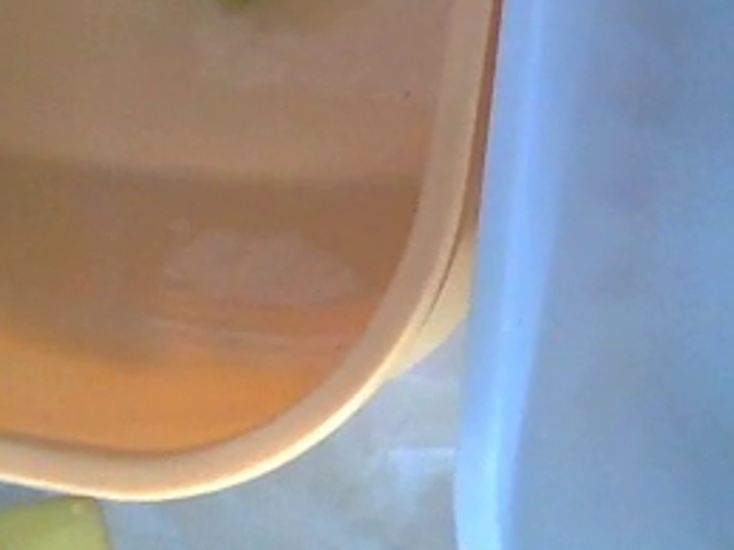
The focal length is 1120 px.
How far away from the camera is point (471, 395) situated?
0.142 metres

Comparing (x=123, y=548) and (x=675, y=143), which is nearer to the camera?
(x=675, y=143)

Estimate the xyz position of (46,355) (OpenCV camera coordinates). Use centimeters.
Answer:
(-6.3, 1.5, 23.1)

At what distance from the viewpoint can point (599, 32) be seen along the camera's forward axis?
0.167m

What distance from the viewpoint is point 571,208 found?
157 millimetres

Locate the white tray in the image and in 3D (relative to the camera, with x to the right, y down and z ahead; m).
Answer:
(707, 151), at (0.060, -0.022, 0.191)

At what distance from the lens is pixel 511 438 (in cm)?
14.2

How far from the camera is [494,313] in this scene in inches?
5.57

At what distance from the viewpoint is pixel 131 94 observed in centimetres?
23.9

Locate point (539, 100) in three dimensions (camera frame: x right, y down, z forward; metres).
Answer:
(0.022, -0.023, 0.142)

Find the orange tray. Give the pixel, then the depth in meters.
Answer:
(140, 208), 0.237 meters

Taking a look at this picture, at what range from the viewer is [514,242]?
141 millimetres

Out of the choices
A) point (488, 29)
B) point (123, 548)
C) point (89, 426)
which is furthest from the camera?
point (123, 548)

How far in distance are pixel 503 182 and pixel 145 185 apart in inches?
4.49

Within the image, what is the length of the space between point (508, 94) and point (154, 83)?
116 mm

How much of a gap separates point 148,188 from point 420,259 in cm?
10.6

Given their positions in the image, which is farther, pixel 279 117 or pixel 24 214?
pixel 24 214

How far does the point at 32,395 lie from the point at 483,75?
0.099 m

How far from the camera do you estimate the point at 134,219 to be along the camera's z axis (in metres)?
0.237
